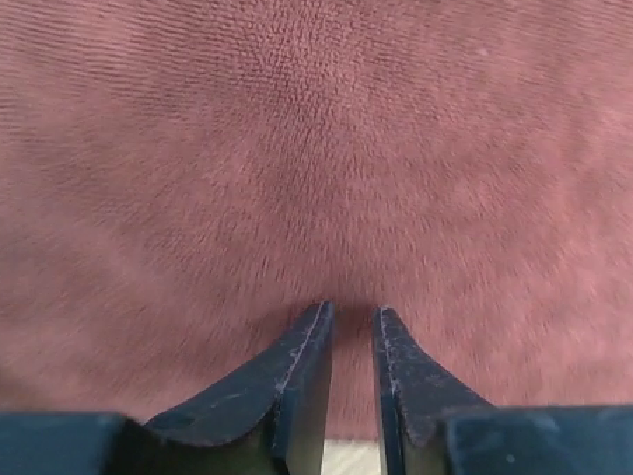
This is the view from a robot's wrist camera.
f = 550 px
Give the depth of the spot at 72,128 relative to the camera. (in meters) ~0.128 meters
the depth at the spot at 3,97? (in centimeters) ~12.5 centimeters
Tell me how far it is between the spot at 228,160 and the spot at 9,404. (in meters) ~0.086 meters
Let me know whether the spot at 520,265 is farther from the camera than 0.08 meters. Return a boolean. true
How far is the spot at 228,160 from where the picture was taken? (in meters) ~0.135 meters
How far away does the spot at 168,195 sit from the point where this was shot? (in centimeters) ~13.6 centimeters
